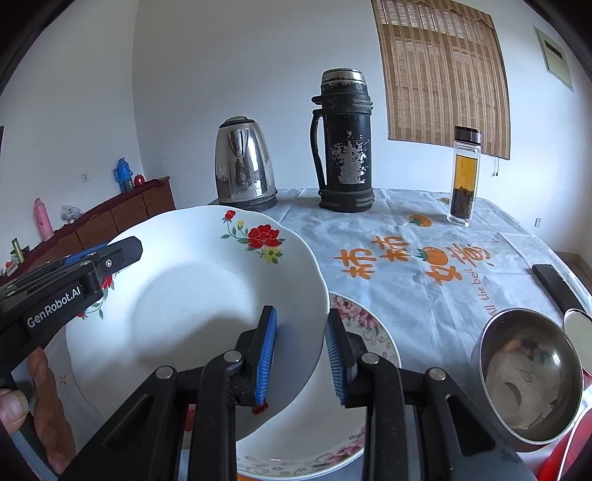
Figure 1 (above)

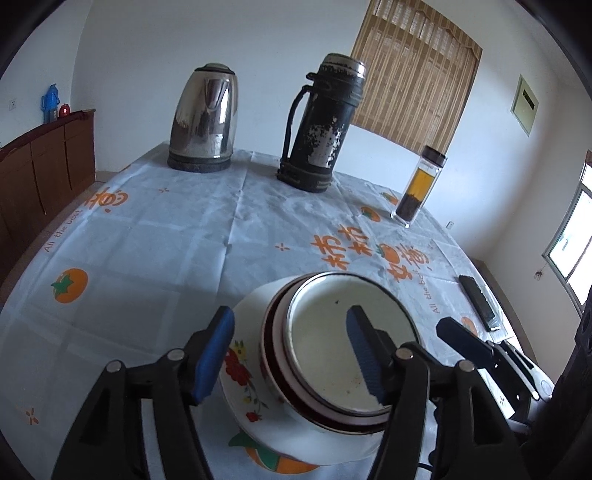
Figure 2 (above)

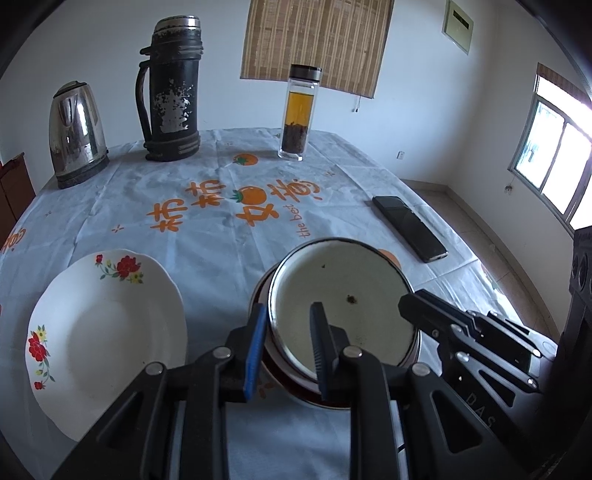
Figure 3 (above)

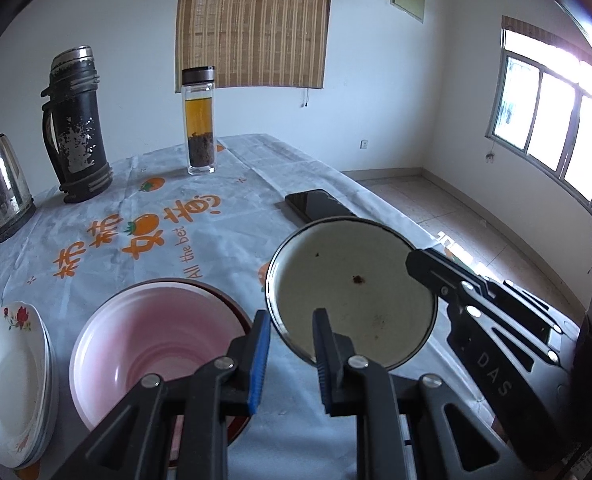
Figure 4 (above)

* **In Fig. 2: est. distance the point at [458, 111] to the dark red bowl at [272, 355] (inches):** 95
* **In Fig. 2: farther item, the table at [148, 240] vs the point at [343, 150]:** point at [343, 150]
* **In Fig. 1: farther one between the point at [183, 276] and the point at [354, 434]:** point at [183, 276]
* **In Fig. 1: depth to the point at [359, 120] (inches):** 16
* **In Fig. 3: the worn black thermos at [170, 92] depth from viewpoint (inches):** 12
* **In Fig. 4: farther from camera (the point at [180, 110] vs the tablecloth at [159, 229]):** point at [180, 110]
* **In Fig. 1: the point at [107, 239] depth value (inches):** 55
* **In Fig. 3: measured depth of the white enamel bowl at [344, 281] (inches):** 7
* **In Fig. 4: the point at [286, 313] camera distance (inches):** 6
